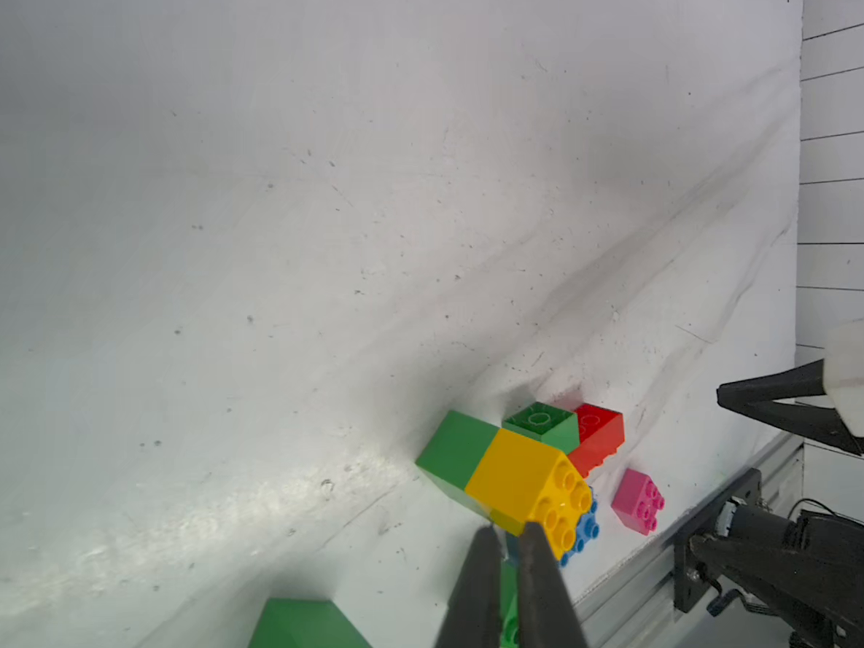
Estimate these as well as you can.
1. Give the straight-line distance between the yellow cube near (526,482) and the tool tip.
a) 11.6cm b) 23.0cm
a)
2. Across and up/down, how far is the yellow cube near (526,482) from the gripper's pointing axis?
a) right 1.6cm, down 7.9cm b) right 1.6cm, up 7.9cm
a)
